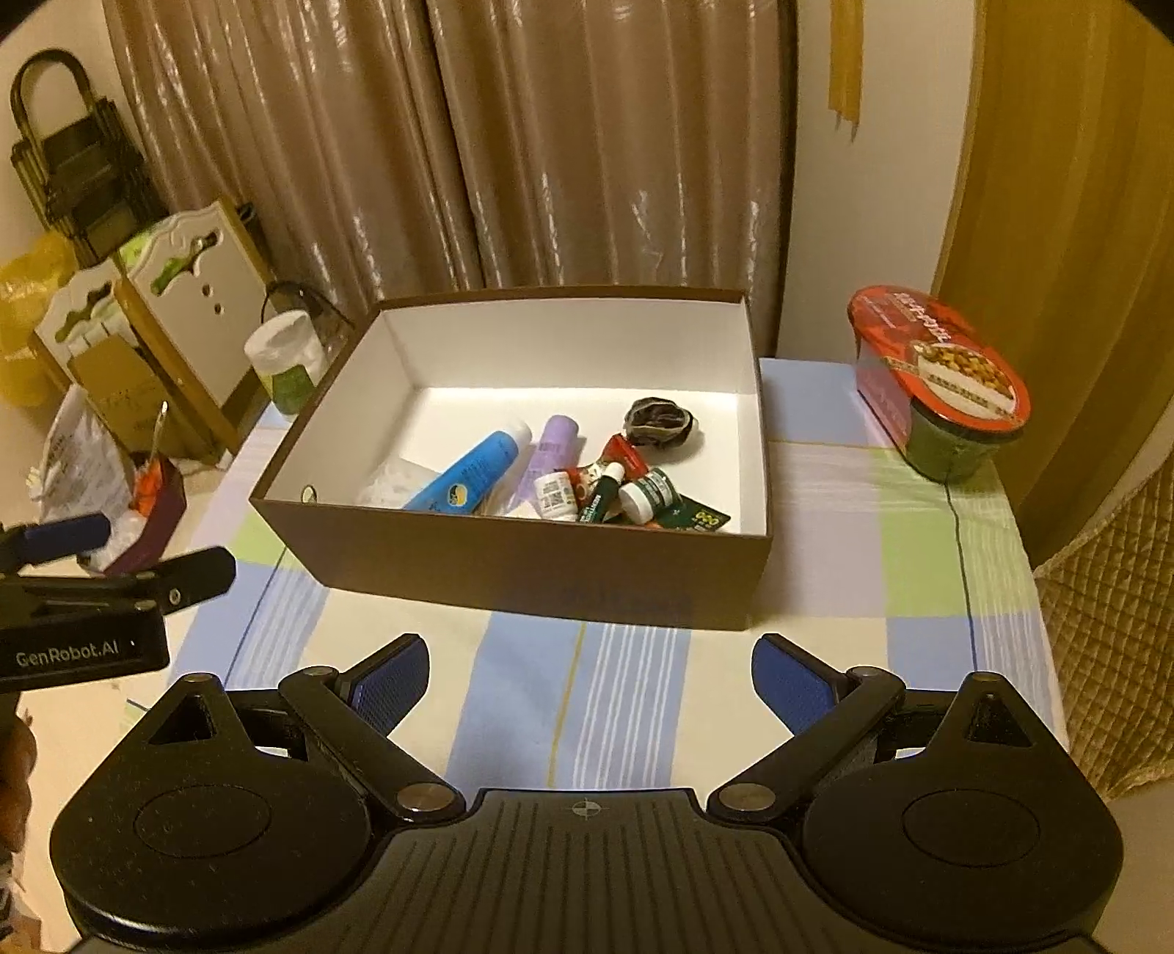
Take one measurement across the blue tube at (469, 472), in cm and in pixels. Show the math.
Real size ≈ 3.5 cm
Endpoints: (458, 459), (487, 493)
Size in the image = √((487 - 458)² + (493 - 459)²) = 45 px
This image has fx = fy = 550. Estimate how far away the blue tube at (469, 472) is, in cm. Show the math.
Depth = focal length × real size / size in the image = 550 × 3.5 / 45 = 42.8 cm
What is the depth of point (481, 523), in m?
0.299
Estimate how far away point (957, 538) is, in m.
0.378
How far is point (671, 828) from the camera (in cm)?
5.2
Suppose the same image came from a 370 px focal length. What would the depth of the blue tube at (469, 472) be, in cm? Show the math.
Depth = focal length × real size / size in the image = 370 × 3.5 / 45 = 28.8 cm
